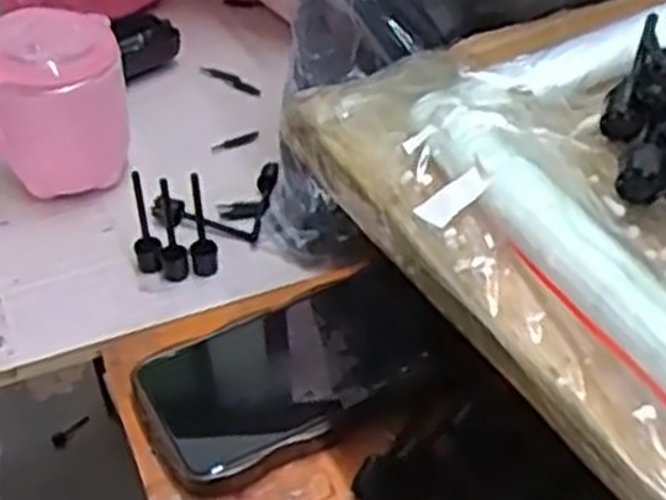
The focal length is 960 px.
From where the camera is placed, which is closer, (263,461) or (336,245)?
(263,461)

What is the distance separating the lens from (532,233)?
0.30m

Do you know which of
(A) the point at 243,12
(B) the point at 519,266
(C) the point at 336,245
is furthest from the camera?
(A) the point at 243,12

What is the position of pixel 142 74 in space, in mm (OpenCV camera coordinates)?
(-135, -124, 666)

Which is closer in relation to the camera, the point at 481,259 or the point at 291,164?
the point at 481,259

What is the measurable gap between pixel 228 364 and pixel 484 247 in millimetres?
361

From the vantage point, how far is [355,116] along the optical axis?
14.74 inches

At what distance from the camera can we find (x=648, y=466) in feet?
0.82

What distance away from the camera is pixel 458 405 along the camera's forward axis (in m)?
0.43

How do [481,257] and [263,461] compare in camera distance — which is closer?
[481,257]

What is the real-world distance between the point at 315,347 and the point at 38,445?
797 millimetres

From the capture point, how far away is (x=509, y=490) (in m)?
0.39

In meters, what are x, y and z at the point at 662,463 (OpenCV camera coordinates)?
(0.082, 0.053, 0.251)

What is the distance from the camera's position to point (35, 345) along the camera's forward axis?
477mm

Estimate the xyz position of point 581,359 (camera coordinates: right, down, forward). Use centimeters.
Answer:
(6.9, 3.1, 27.8)

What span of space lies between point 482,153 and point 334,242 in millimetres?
186

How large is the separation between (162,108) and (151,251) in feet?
0.56

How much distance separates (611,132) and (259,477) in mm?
199

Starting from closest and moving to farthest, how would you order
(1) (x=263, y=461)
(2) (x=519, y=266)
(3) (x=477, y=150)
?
1. (2) (x=519, y=266)
2. (3) (x=477, y=150)
3. (1) (x=263, y=461)

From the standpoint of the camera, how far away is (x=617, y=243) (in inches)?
11.72

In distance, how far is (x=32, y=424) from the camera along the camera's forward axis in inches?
52.69

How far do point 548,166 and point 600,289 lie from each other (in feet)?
0.19

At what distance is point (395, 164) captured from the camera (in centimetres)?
34.5
